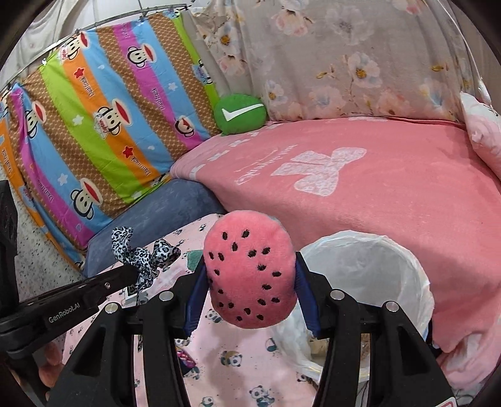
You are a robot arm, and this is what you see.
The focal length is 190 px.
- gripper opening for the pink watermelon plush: 4.9 centimeters
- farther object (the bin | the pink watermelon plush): The bin
